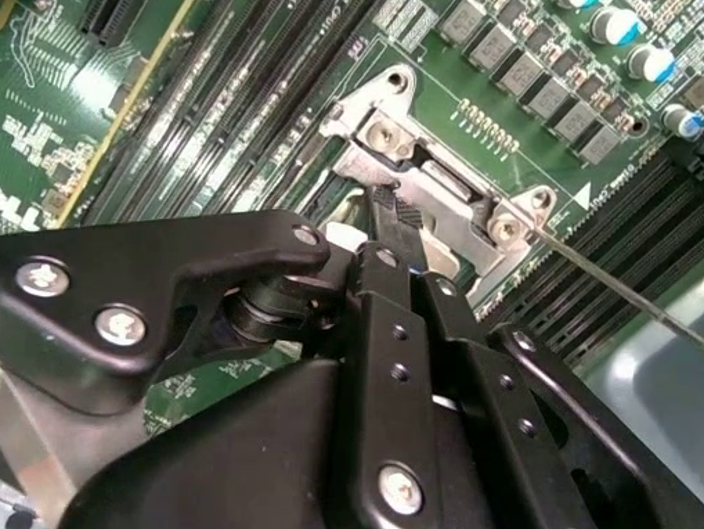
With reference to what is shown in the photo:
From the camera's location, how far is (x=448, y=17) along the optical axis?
13.2cm

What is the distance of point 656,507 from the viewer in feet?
0.297

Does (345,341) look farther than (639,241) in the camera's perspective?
No

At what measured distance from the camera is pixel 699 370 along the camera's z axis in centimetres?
17.0

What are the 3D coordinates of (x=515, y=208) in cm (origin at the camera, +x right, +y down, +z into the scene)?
(4.7, -1.6, 15.9)

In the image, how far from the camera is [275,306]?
0.113 meters

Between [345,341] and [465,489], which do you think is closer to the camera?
[465,489]

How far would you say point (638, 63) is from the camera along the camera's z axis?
14.0 centimetres

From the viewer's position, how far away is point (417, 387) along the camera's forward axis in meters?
0.086

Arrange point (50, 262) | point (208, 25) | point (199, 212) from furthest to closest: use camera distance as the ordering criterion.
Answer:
point (199, 212) > point (208, 25) > point (50, 262)

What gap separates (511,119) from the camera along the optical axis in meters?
0.151

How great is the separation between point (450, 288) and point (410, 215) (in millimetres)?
31

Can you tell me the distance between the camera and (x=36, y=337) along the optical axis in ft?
0.213

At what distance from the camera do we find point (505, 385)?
10.0 centimetres

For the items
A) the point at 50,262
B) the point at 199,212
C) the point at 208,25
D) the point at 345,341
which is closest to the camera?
the point at 50,262

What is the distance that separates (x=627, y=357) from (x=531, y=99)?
10.1 centimetres

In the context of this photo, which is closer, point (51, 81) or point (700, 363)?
point (51, 81)

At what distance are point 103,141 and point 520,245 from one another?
0.411ft

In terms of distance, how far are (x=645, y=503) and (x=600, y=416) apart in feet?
0.065

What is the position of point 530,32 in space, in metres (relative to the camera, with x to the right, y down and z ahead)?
(0.046, -0.060, 0.139)

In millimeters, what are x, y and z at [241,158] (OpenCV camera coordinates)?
(-31, -30, 152)

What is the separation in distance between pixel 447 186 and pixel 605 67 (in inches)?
2.04

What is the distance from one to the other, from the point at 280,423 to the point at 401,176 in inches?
3.60
